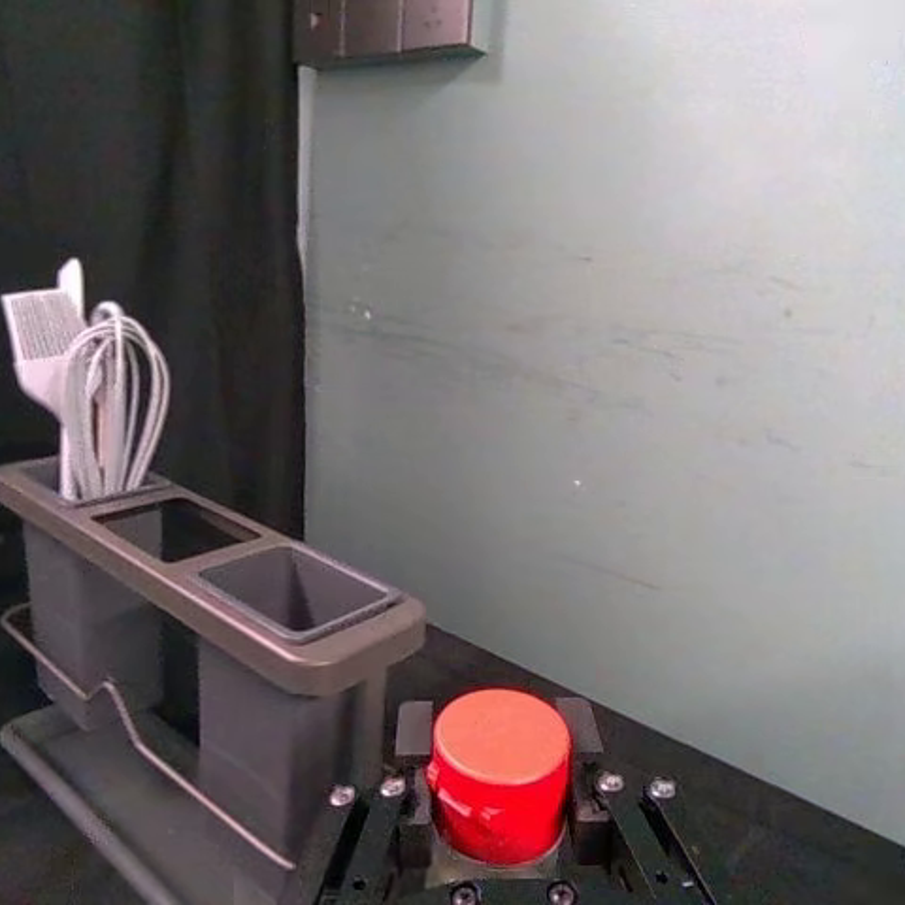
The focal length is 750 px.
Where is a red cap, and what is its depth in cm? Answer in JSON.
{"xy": [502, 743], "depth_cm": 13.2}
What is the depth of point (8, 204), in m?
0.806
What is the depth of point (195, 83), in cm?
88.3
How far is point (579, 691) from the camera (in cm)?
88.5
